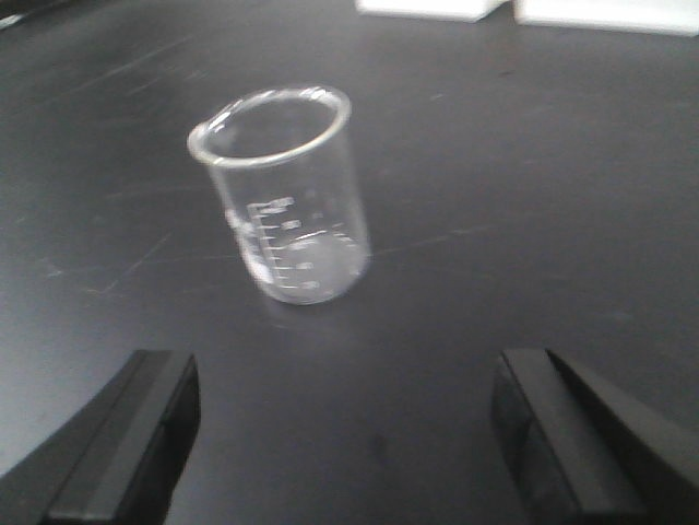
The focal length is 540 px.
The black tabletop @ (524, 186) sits 27 cm from the camera.
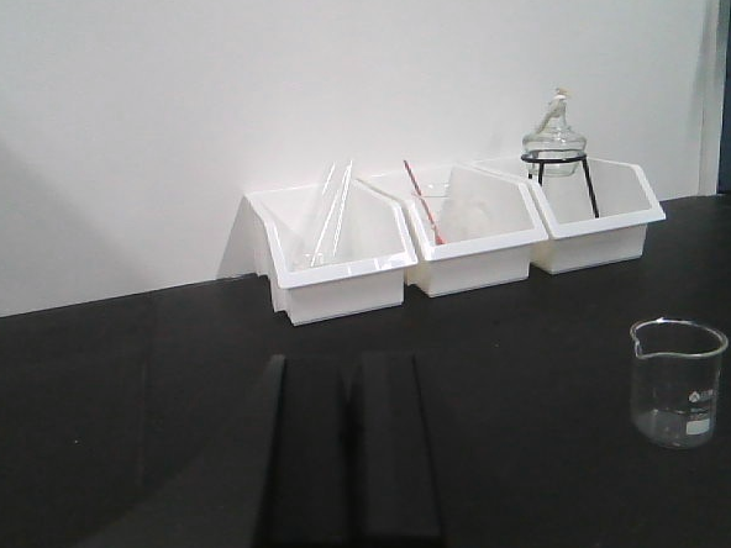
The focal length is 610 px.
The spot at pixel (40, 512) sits 40 cm from the camera.
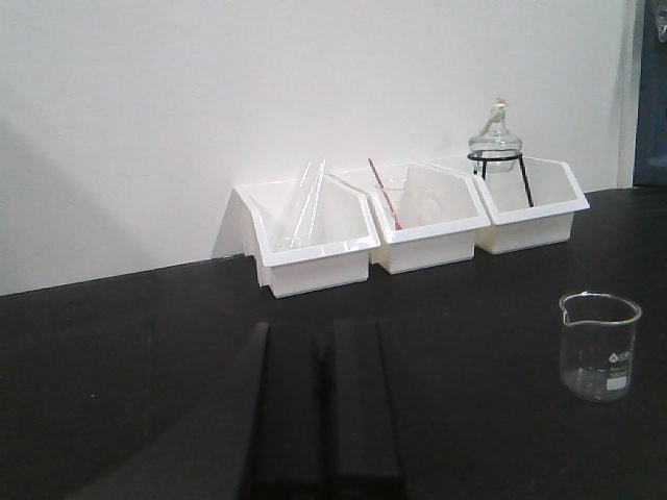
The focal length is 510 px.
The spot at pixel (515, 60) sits 90 cm from the camera.
